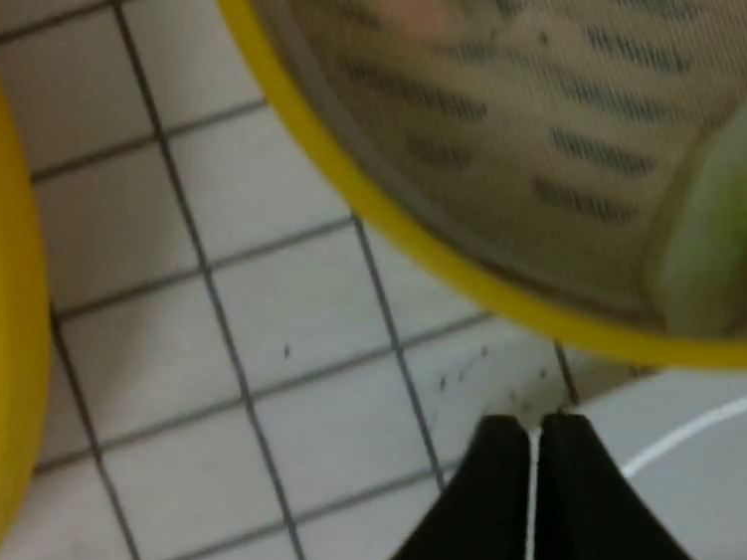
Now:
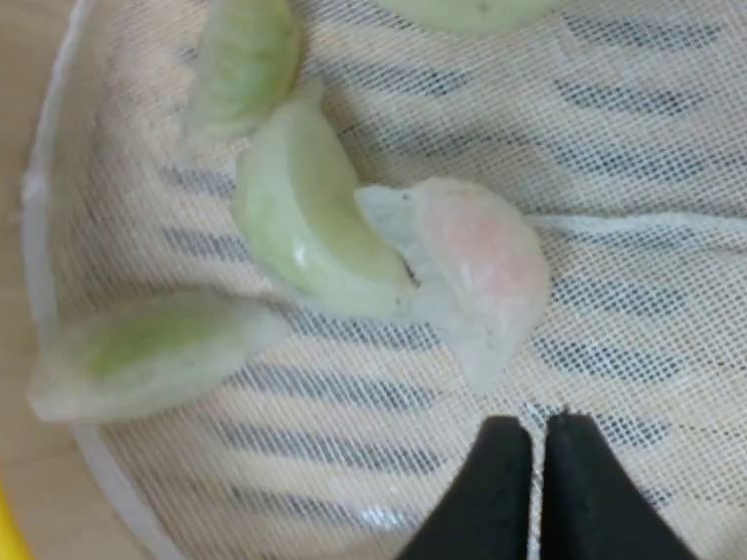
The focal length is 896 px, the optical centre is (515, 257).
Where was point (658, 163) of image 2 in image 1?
out of view
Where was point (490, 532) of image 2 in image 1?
on the gripper
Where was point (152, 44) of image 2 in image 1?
out of view
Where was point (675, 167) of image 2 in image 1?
out of view
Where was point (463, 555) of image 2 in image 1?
on the gripper
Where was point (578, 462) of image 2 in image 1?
on the gripper
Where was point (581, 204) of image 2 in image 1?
out of view
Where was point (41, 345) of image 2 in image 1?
out of view
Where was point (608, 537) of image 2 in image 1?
on the gripper
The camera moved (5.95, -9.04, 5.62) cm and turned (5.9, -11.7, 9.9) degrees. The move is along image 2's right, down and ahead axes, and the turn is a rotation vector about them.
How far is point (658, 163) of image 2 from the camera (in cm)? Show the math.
In image 1: out of view, so can't triangulate
Depth: about 18.2 cm
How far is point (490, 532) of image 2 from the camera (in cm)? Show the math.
In image 1: it moves with the camera, so can't triangulate
Depth: about 8.5 cm
